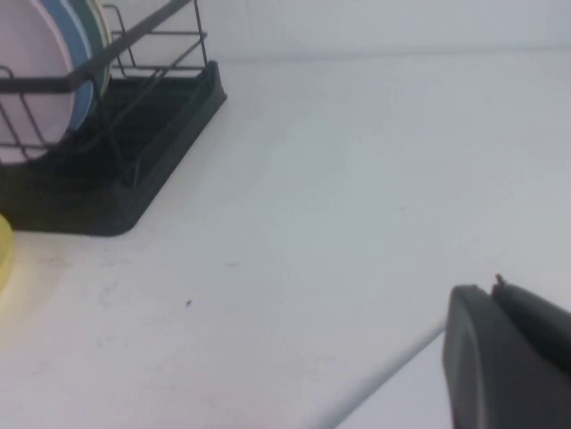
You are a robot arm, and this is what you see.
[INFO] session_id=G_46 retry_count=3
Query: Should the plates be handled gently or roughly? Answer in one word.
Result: Gently
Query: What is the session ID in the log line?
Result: It is G_46.
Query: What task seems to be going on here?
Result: Possibly handling dishes at a rack.
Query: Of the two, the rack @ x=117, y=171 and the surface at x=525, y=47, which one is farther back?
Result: The surface at x=525, y=47.
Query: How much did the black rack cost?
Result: Can't tell from the photo.
